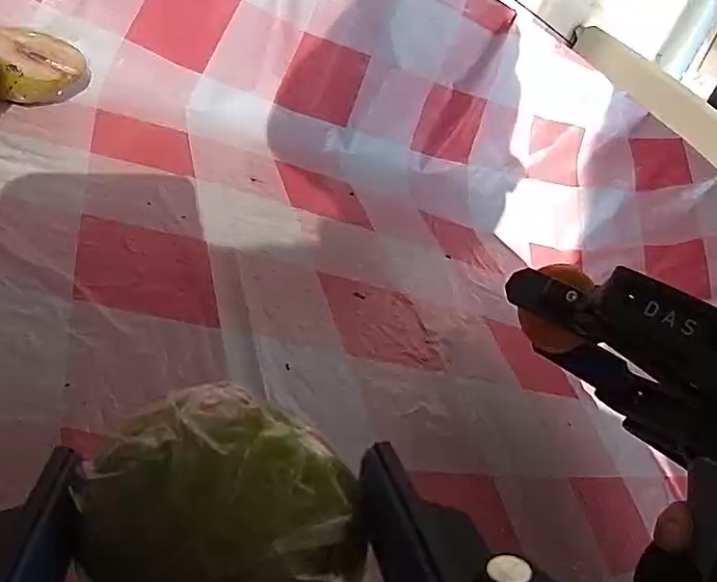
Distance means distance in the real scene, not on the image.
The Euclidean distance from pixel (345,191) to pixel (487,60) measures 6.6 in.
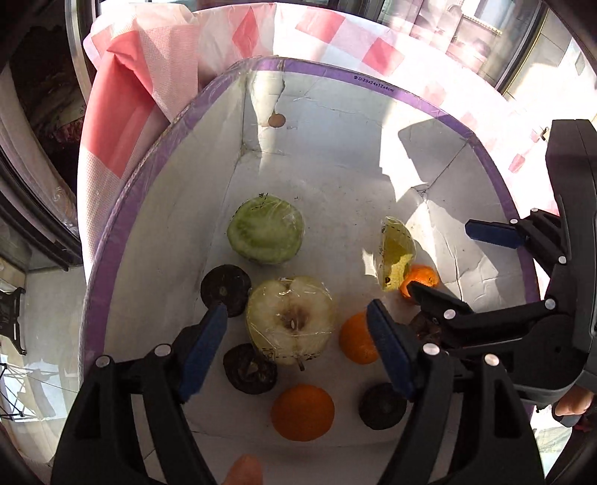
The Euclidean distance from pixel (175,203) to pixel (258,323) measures 3.8 in.
